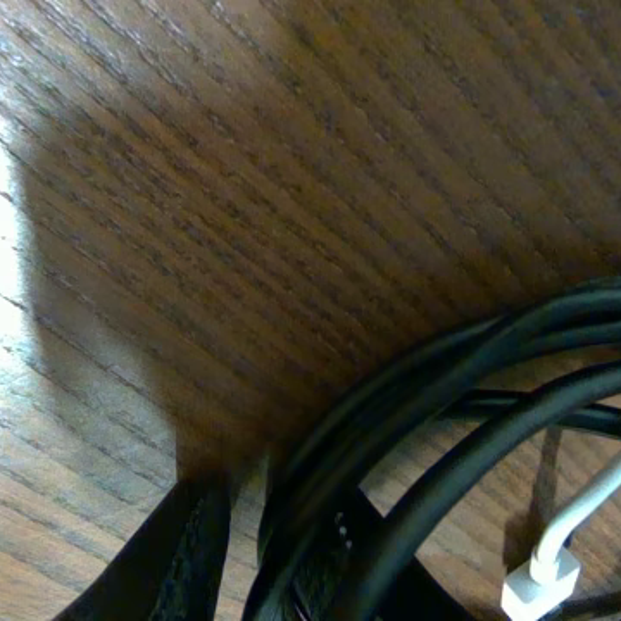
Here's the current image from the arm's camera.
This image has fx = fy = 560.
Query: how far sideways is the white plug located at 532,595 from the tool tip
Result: I'd say 5.4cm right.
